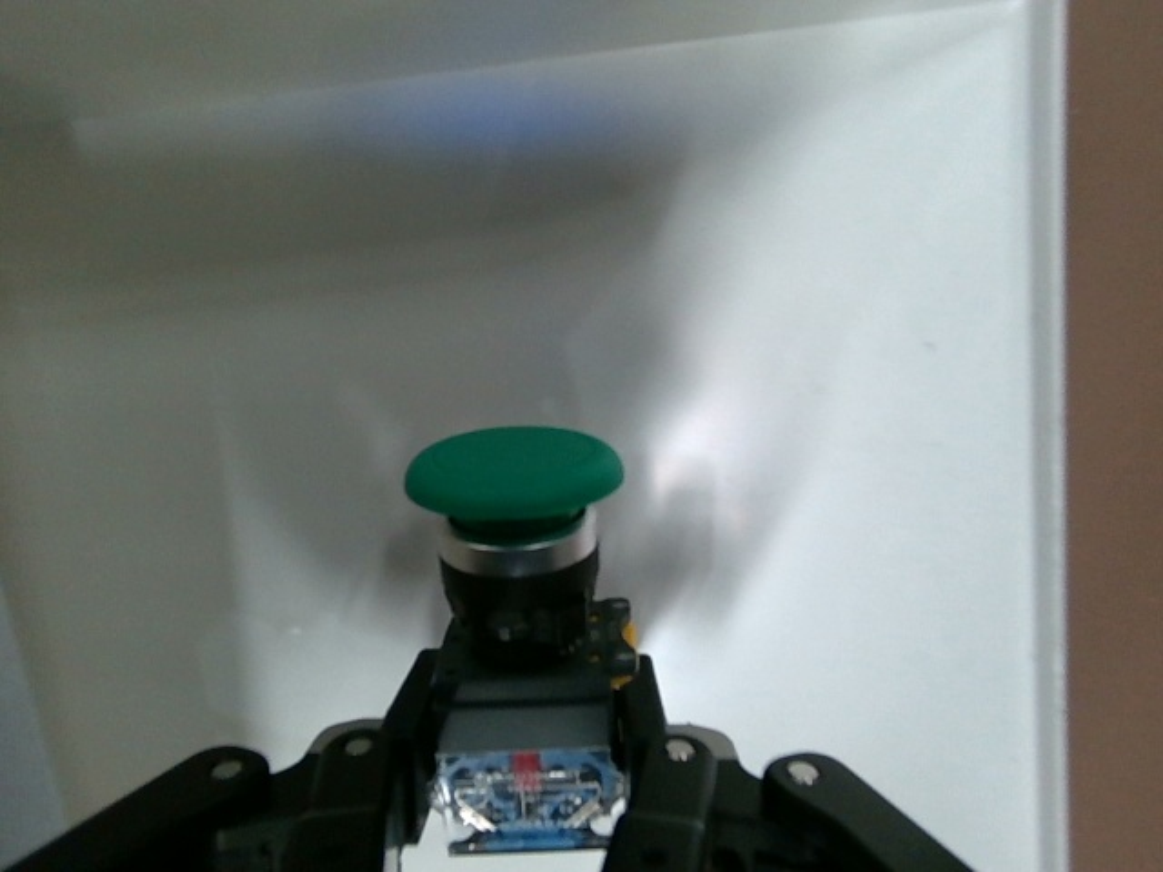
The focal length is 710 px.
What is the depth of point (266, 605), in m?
0.181
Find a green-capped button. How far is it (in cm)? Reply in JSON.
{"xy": [502, 473], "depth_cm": 12.3}
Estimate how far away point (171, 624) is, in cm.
18.2
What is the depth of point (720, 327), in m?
0.171
